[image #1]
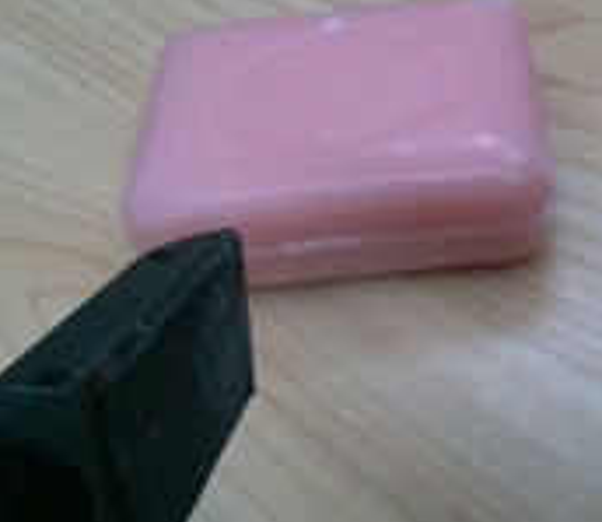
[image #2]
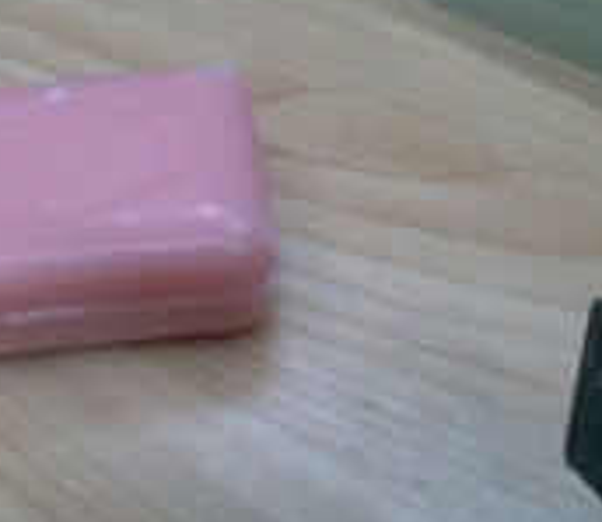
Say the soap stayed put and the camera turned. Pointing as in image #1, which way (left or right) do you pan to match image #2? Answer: Right.
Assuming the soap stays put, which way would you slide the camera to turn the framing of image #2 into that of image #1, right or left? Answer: Left.
